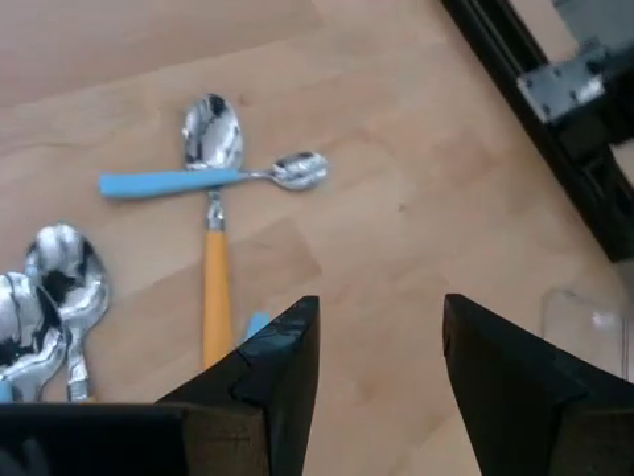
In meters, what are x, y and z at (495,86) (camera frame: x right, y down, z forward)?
(0.191, -0.161, 0.446)

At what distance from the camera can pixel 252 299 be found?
28.9 cm

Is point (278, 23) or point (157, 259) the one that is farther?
point (278, 23)

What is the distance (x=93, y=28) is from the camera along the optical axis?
0.310m

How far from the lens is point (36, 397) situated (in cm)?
23.1

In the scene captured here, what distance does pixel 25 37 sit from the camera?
0.292 metres

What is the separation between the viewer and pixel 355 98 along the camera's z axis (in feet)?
1.227

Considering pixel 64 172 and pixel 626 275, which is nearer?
pixel 64 172

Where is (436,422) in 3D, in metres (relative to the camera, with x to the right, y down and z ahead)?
(0.088, 0.135, 0.307)

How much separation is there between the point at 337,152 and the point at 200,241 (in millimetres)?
133

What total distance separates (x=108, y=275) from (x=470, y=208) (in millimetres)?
294

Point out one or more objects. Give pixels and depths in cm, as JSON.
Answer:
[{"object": "blue-handled spoon", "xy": [196, 181], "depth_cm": 29.2}, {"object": "orange-handled spoon", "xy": [214, 258], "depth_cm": 28.2}]

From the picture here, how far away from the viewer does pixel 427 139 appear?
0.389 metres

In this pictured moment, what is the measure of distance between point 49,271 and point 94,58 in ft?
0.521

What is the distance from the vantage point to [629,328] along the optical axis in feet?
1.331

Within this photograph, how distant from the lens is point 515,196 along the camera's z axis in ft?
1.334

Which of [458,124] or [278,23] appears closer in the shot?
[278,23]

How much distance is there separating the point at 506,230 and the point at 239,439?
38.8 centimetres
